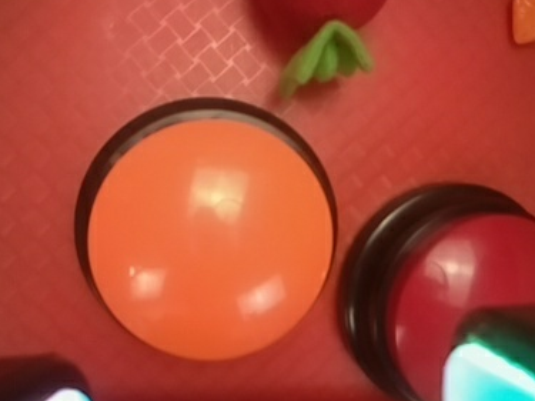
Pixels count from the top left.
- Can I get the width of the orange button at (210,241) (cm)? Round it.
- About 7 centimetres.
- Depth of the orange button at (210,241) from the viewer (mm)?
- About 134 millimetres.
